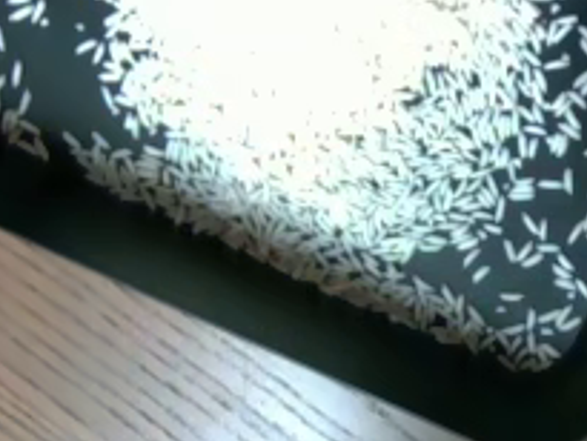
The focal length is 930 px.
depth to the spot at pixel x=330, y=213: 265 mm
sensor-to-spot at pixel x=24, y=224 distance: 254 mm
the spot at pixel x=227, y=75 depth value: 268 mm
distance between the spot at pixel x=61, y=390 and the spot at pixel x=330, y=213: 100 mm
depth of the spot at pixel x=144, y=70: 273 mm
the spot at pixel x=61, y=390 depth value: 296 mm
